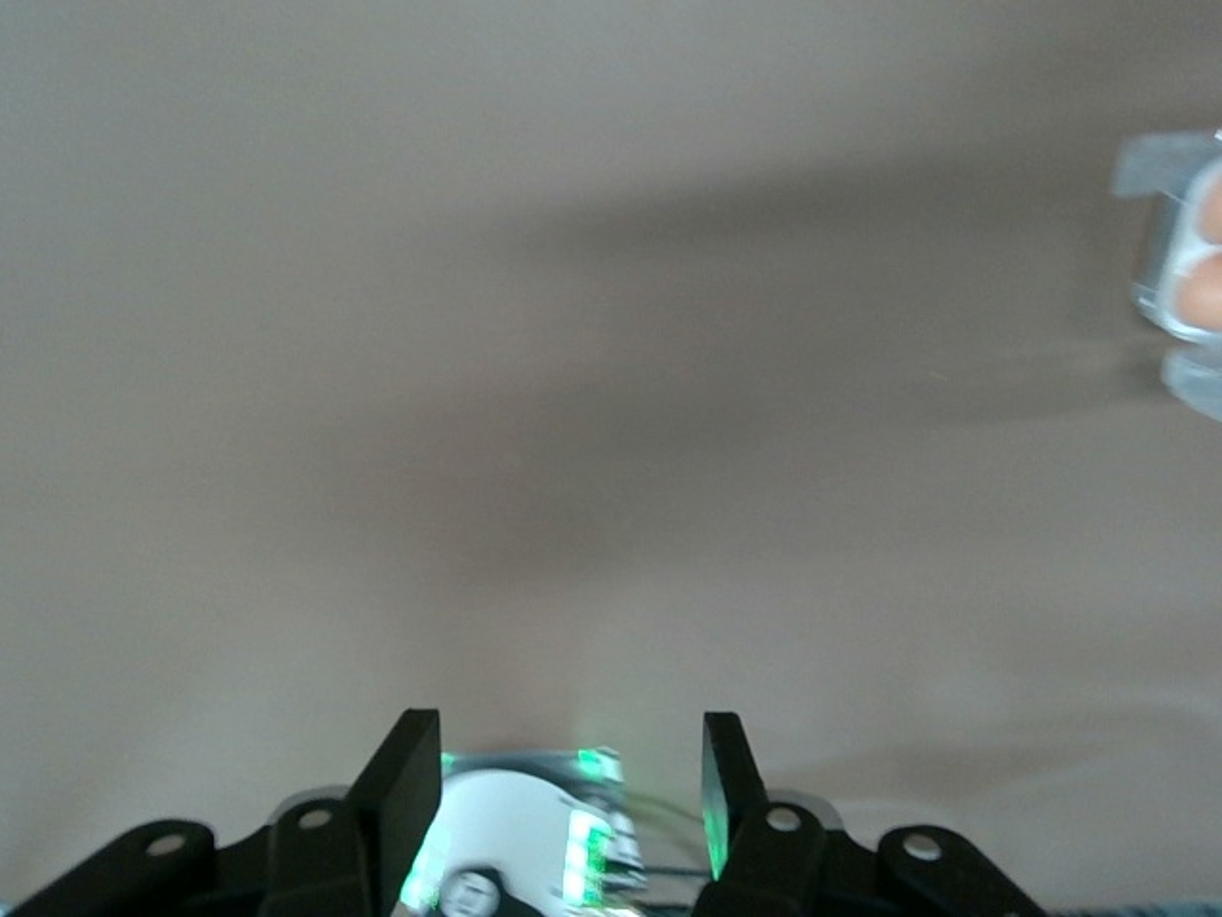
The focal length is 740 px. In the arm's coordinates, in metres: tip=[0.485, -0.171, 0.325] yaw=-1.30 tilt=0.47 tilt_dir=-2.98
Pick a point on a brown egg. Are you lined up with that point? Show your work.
Brown egg: pixel (1190, 297)
Spot straight below the gripper: (626, 280)
Offset right in the picture ≈ 0.308 m
Offset up in the picture ≈ 0.002 m
Picture right, in the arm's axes = (cos(yaw), sin(yaw)) = (cos(-1.30), sin(-1.30)) = (0.267, -0.964)
Picture up, in the arm's axes = (-sin(yaw), cos(yaw)) = (0.964, 0.267)
Move = offset right · picture right + offset up · picture up = 0.308 · (0.267, -0.964) + 0.002 · (0.964, 0.267) = (0.084, -0.296) m
Goal = tip + move = (0.485, -0.171) + (0.084, -0.296) = (0.569, -0.467) m
Length of the move = √(0.084² + (-0.296)²) = 0.308 m
Lined up (within 0.02 m)? 0.308 ≥ 0.02, so no
